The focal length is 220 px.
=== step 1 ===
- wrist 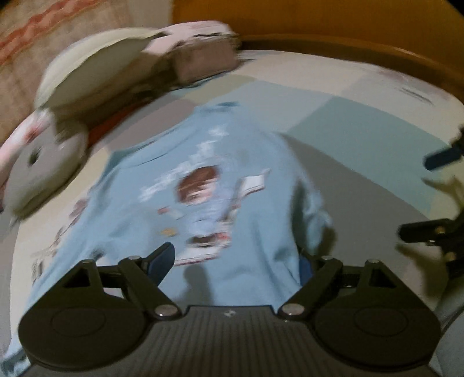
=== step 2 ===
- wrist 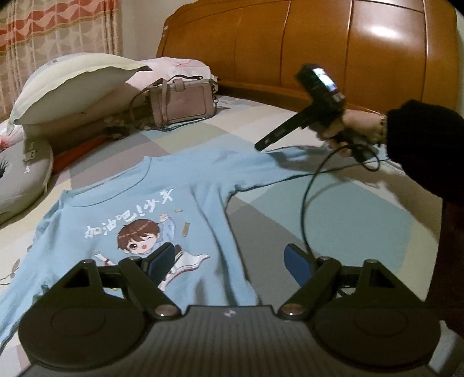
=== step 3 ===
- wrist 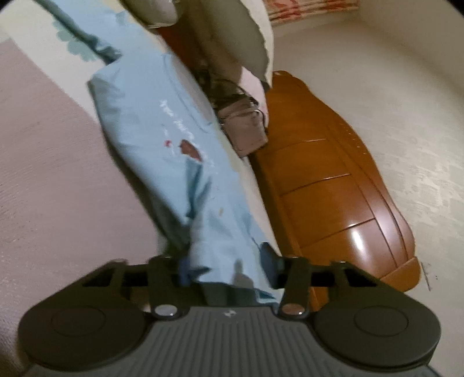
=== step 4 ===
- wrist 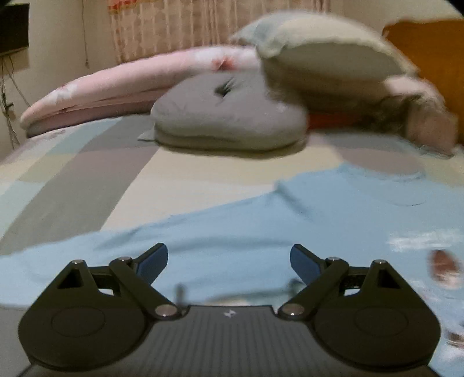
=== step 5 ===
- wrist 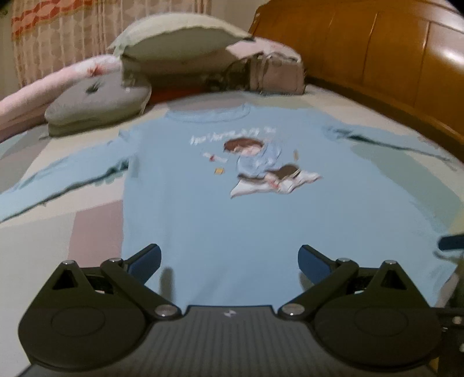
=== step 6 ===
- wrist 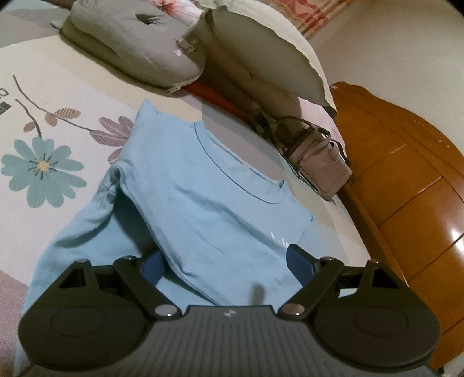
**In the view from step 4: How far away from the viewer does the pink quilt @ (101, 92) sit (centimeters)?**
58.3

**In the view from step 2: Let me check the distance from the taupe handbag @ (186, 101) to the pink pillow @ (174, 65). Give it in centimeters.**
29.1

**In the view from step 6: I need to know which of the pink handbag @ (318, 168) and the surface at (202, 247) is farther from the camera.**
pink handbag @ (318, 168)

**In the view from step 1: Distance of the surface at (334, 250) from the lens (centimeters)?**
18.2

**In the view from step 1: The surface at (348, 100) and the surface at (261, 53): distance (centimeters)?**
55.0

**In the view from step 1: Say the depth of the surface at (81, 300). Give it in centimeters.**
5.5

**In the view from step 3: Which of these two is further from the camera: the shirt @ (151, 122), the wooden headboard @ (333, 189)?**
wooden headboard

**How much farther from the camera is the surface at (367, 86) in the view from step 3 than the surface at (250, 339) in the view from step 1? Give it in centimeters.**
124.8

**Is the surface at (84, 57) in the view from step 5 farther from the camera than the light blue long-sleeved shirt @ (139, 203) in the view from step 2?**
yes

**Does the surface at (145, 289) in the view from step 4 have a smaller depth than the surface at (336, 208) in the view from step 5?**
yes

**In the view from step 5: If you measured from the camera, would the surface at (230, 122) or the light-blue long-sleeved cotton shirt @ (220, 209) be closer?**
light-blue long-sleeved cotton shirt @ (220, 209)

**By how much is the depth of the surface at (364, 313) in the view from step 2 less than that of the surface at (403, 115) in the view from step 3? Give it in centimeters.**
102.8

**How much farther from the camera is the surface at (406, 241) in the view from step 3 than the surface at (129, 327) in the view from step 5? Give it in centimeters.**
68.1

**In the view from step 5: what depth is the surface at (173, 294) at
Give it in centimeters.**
14.4

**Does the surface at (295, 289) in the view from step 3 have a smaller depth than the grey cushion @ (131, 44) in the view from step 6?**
yes

